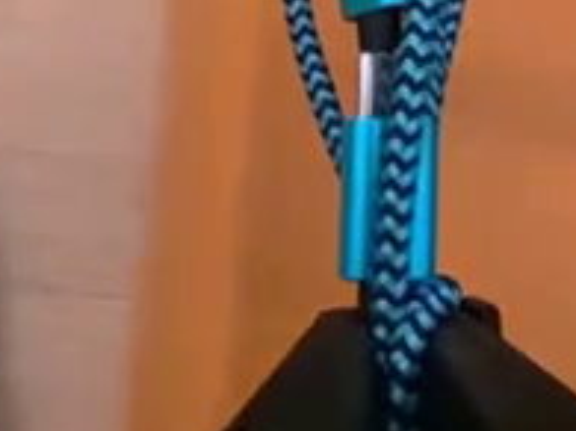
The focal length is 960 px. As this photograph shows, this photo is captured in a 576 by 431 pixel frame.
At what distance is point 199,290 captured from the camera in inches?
6.44

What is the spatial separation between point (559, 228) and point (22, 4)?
102mm

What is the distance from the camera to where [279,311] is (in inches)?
6.43

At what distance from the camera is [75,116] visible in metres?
0.166

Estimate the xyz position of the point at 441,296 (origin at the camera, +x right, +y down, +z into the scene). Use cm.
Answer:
(1.6, 0.8, 9.8)

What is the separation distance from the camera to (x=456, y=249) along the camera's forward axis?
164 mm

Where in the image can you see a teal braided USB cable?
(376, 30)

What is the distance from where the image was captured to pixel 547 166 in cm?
16.6

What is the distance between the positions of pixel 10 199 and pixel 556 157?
9.5cm

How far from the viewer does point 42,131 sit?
166 millimetres

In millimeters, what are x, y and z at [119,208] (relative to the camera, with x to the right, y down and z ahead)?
(-29, -1, 165)

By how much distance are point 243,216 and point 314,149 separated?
1.7cm

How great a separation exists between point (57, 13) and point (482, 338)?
105 millimetres

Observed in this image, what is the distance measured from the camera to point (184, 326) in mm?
163

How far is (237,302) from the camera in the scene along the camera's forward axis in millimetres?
163
